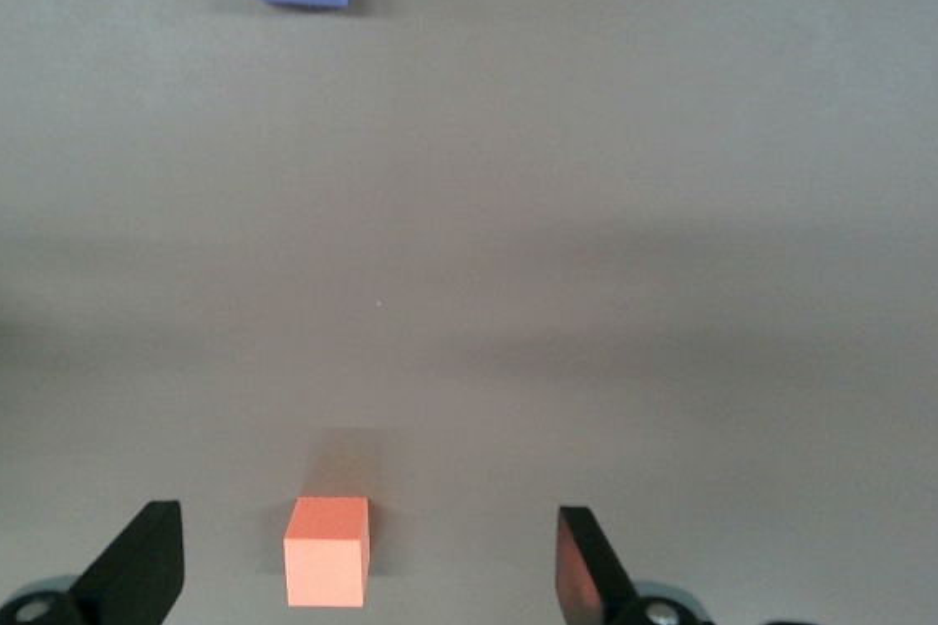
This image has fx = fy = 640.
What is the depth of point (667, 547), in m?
0.564
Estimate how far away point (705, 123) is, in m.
0.461
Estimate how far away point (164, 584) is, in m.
0.141
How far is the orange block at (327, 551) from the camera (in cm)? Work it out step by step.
Physical size ~ 8.4 cm
Opposite edges: (327, 498), (327, 607)
Size in the image = 607 - 498 = 109 px
Depth = focal length * physical size / size in the image = 640 * 8.4 / 109 = 49.3 cm
